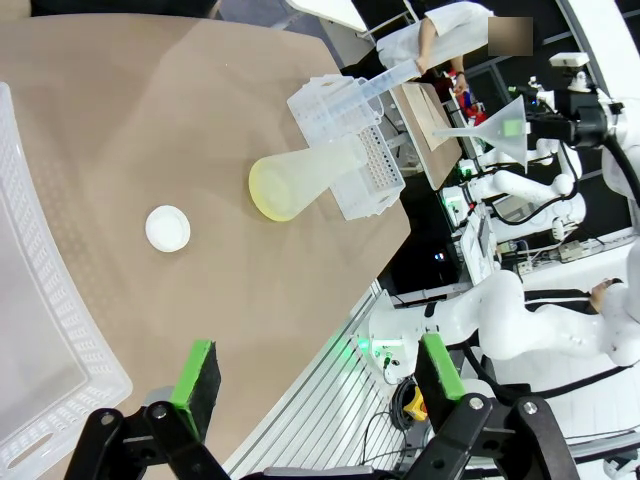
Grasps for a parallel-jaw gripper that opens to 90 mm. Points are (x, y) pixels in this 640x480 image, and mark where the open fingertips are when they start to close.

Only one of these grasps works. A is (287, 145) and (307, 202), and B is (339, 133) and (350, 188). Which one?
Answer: B

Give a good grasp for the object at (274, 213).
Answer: [[323, 132], [346, 185]]

